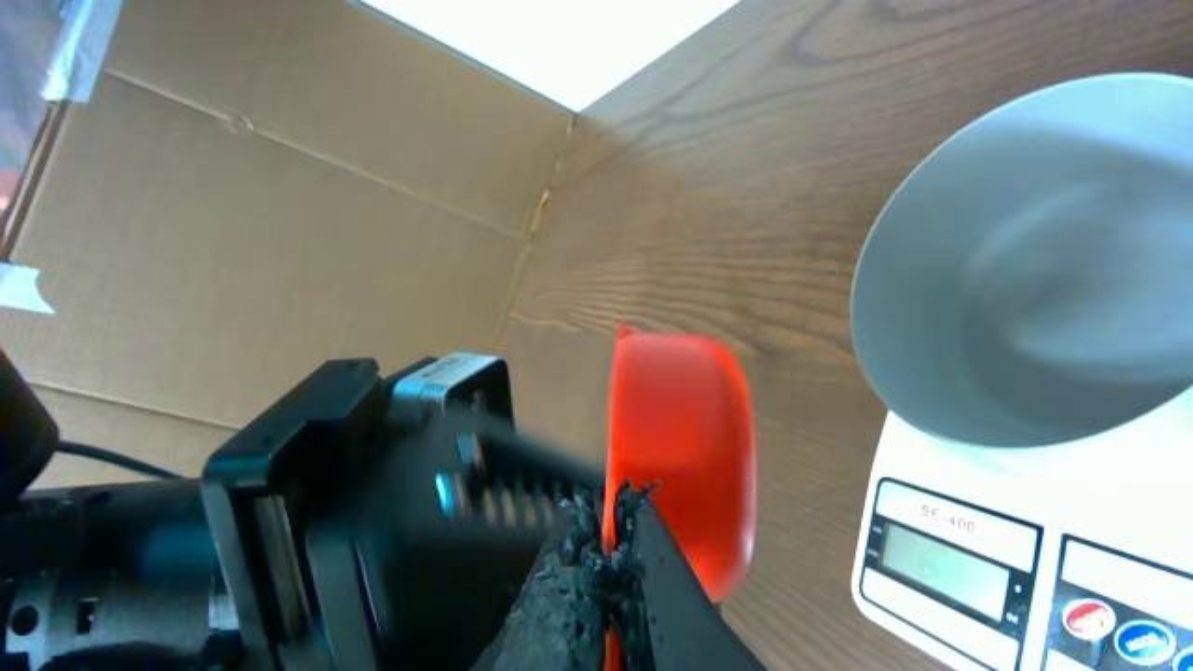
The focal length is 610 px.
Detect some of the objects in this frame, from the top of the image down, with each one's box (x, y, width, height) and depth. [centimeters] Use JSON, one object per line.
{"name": "cardboard box", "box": [0, 0, 570, 475], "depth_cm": 80.0}
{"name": "gray bowl", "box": [852, 73, 341, 374], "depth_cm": 22.2}

